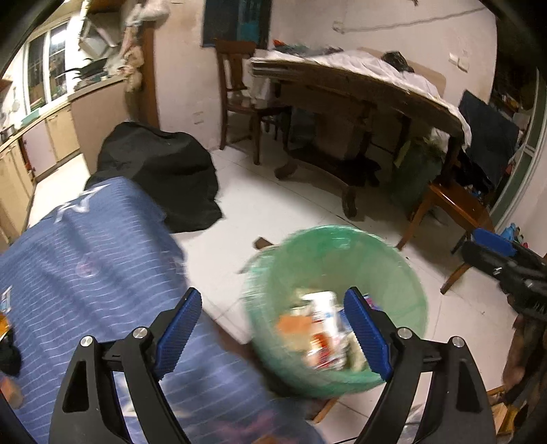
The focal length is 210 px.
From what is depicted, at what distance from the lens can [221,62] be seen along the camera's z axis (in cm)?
114.4

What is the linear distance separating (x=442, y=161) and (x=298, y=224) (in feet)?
3.37

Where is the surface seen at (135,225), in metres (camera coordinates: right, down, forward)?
(-0.203, -0.011, 0.264)

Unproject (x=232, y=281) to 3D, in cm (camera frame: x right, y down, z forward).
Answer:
(-16.2, 19.4, 80.9)

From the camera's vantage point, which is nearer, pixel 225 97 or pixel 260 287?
pixel 260 287

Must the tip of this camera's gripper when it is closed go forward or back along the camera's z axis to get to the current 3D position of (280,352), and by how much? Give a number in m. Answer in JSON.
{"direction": "forward", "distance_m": 0.072}

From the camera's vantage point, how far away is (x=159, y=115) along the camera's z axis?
1.08m

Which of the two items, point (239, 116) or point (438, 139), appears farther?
point (239, 116)

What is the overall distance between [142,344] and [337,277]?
36.0cm

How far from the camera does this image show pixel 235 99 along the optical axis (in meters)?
1.43

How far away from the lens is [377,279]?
33.6 cm

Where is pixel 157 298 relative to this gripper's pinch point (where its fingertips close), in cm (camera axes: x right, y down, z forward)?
(-12.4, 3.6, 6.4)

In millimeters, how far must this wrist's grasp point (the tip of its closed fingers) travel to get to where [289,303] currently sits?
232

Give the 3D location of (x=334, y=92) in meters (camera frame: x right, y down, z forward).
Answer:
(0.243, -0.556, 0.672)

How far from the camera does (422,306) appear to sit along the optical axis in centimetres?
24.1

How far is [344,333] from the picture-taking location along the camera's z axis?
0.31m

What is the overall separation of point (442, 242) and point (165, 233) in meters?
1.50

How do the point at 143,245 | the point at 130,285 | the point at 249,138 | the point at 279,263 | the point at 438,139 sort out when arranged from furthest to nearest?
the point at 249,138, the point at 438,139, the point at 279,263, the point at 143,245, the point at 130,285

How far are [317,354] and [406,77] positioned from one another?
1.49 metres

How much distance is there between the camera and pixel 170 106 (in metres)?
1.11

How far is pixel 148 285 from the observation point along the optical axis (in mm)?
203

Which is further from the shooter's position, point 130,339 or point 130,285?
point 130,285

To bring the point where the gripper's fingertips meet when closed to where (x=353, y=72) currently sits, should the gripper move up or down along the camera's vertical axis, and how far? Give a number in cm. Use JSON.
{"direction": "up", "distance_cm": 52.5}

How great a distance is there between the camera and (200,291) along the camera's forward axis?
2.515 feet

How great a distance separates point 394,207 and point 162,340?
1483 millimetres

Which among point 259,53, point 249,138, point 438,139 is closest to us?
point 438,139

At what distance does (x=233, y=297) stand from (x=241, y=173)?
90.6cm
